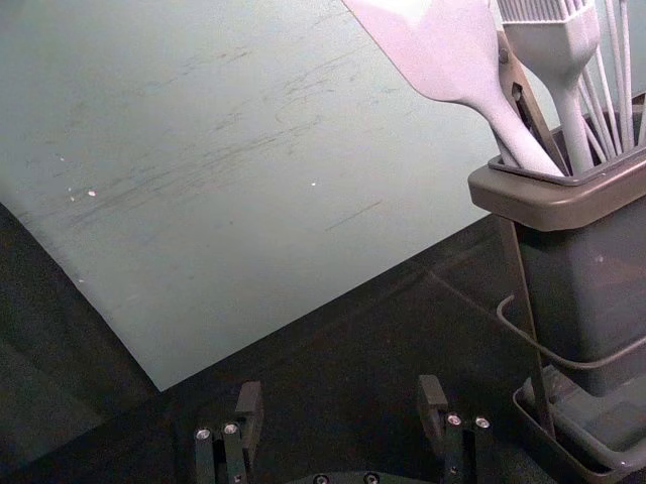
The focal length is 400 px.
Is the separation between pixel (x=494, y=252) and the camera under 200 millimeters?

no

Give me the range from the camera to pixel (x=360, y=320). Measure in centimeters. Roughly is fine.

39 centimeters from the camera.

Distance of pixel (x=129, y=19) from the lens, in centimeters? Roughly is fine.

Looks like 54 centimeters.

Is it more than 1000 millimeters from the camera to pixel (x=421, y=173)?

no

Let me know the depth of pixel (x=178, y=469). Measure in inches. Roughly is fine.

Somewhere near 12 inches.

